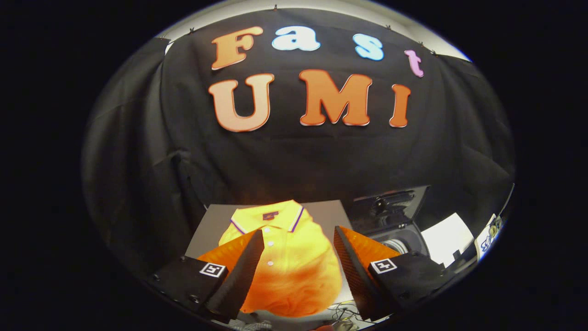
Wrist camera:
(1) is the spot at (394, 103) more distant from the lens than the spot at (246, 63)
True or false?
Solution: True
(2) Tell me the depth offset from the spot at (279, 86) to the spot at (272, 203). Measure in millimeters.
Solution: 298 mm
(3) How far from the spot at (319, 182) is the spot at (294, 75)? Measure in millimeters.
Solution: 635 mm
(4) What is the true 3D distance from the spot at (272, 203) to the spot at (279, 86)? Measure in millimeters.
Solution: 711 mm
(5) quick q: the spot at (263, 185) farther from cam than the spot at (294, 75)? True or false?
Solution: True
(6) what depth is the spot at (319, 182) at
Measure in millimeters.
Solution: 806 mm
